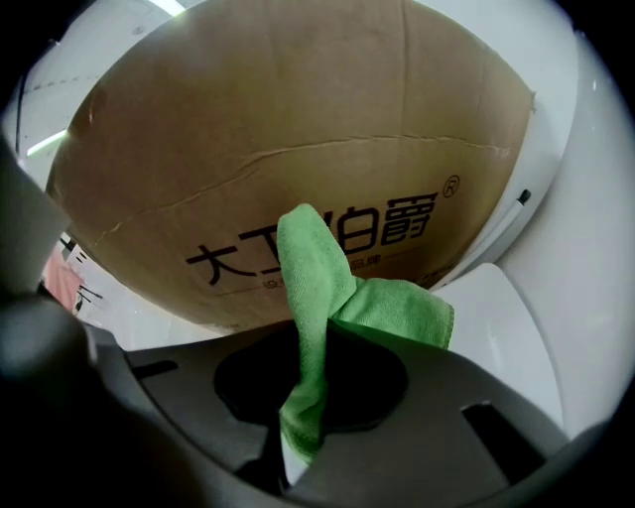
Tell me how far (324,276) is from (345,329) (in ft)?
0.127

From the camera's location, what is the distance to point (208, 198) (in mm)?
114

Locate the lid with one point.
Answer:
[500,342]

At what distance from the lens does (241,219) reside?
0.138 metres

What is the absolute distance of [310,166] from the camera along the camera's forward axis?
0.378ft

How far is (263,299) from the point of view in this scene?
9.81 inches

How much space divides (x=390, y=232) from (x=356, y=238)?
0.050 m

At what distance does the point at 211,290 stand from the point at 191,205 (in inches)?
5.99

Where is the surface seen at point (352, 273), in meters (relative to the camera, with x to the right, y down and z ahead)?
(0.058, 0.038, 0.243)

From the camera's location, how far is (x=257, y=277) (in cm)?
20.5

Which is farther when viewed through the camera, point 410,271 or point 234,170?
point 410,271

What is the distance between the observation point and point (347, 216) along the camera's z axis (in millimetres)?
163

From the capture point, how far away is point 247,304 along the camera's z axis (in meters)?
0.254

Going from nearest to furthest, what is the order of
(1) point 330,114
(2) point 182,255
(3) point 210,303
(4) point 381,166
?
(1) point 330,114 < (4) point 381,166 < (2) point 182,255 < (3) point 210,303

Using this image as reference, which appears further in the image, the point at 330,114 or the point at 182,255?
the point at 182,255

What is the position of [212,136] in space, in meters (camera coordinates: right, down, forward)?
(-0.076, -0.083, 0.080)

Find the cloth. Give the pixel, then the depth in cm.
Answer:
(323, 288), 10.3 cm

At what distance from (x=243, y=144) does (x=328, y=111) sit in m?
0.067

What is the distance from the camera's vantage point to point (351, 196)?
145mm
